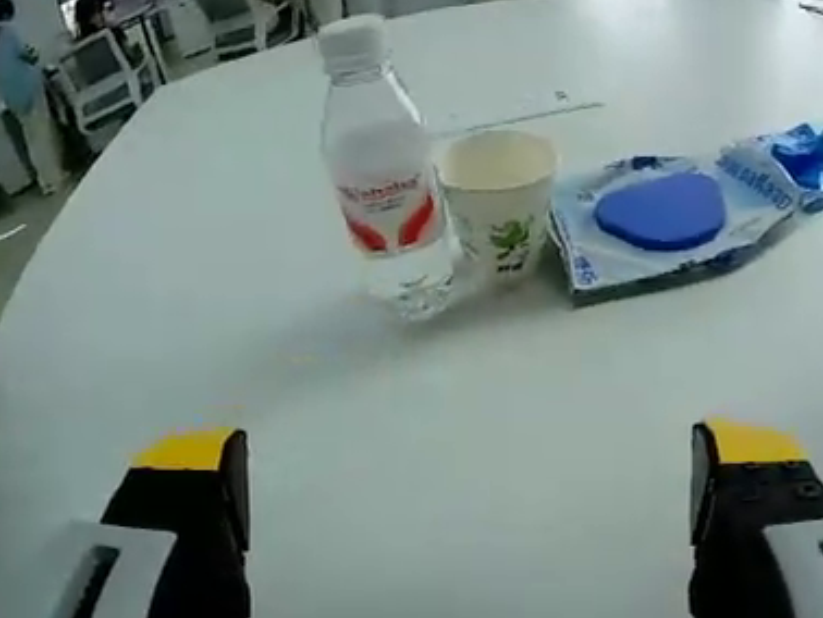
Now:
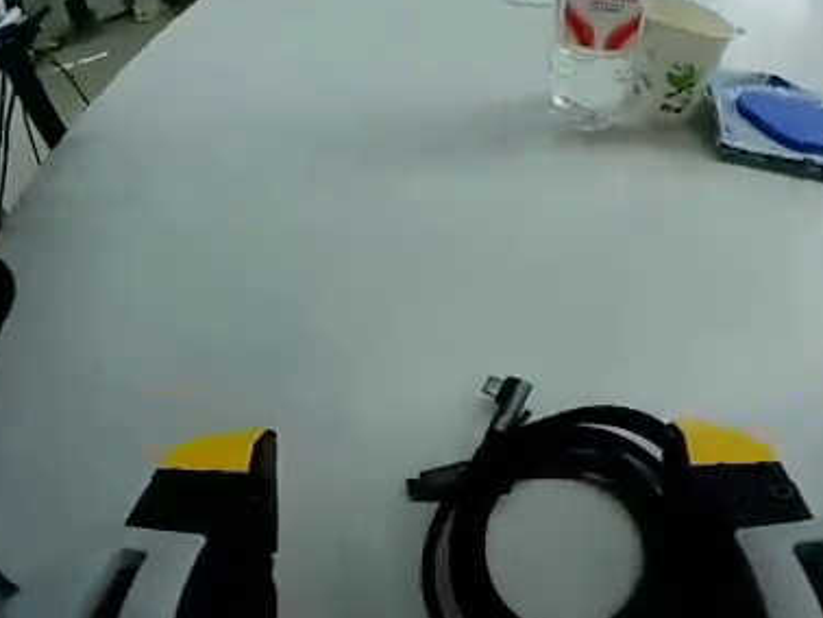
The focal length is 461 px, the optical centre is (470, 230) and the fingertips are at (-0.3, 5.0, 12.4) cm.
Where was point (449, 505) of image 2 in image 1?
out of view
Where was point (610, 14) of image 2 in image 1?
[391, 210]
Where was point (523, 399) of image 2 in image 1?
out of view
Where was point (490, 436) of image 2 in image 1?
out of view
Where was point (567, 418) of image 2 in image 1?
out of view
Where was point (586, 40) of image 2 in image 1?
[377, 244]
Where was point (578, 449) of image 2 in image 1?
out of view
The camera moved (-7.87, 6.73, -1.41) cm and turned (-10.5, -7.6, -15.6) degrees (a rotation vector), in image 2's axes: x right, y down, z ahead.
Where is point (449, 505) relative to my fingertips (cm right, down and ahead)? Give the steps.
Same point in image 1: out of view, so can't triangulate
Estimated depth ≈ 14.0 cm
Right of the camera ≈ -0.7 cm
Down from the camera ≈ 9.6 cm
Offset = (right, down, depth) − fingertips = (-0.7, 9.6, 14.0) − (-0.3, 5.0, 12.4) = (-0.4, 4.6, 1.6) cm
Would closing now pinch that exact spot? no
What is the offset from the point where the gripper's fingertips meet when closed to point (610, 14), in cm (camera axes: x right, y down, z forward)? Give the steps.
Same point in image 1: (391, 210)
Lens distortion: too large to triangulate
Estimated depth ≈ 23.1 cm
Right of the camera ≈ 7.9 cm
Down from the camera ≈ -12.2 cm
Offset = (right, down, depth) − fingertips = (7.9, -12.2, 23.1) − (-0.3, 5.0, 12.4) = (8.2, -17.2, 10.7) cm
Would closing now pinch that exact spot? no
